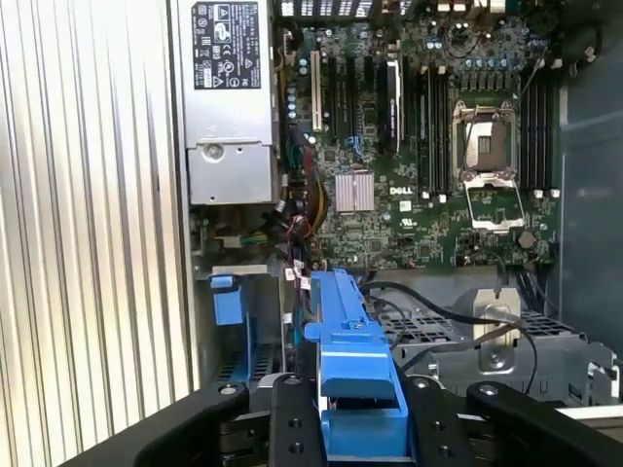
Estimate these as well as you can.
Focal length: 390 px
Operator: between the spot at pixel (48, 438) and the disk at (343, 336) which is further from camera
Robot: spot at pixel (48, 438)
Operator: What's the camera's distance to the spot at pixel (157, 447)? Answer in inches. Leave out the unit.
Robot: 3.3
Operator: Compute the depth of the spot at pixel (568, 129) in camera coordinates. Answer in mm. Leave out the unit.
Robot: 451
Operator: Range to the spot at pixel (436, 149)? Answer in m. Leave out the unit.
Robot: 0.453
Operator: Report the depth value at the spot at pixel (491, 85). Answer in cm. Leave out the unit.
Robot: 44.9
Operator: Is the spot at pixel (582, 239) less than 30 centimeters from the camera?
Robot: no
